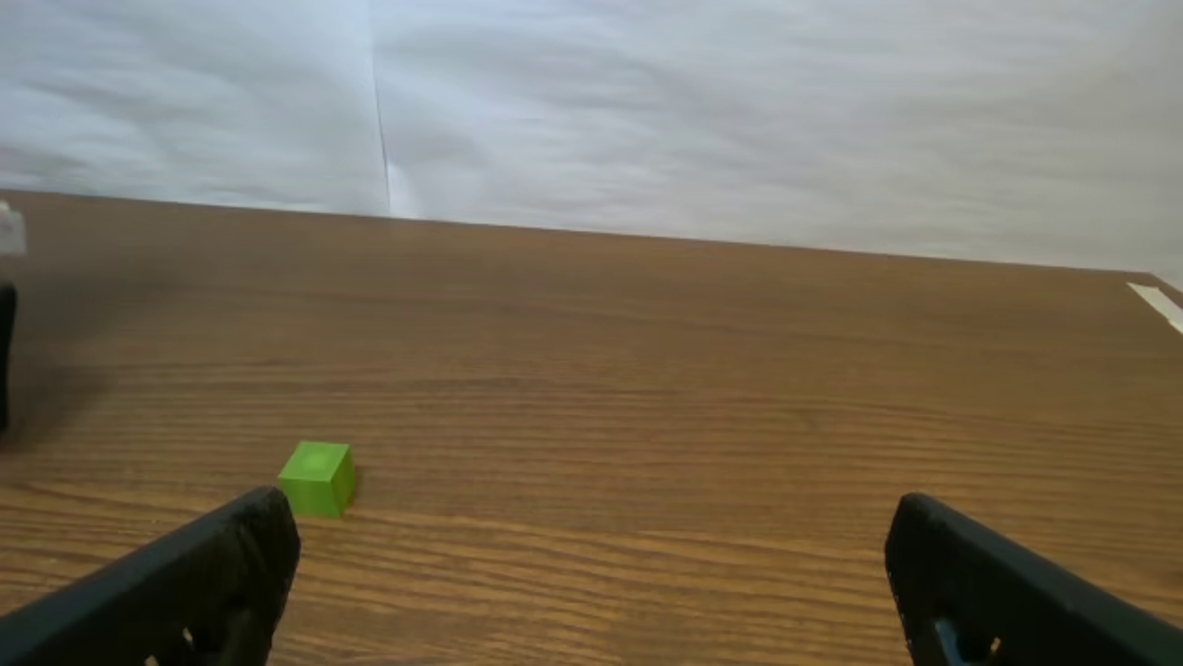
[request] What gripper opening do I need for the green cube in centimeters? Number only.
[reply] 3.5
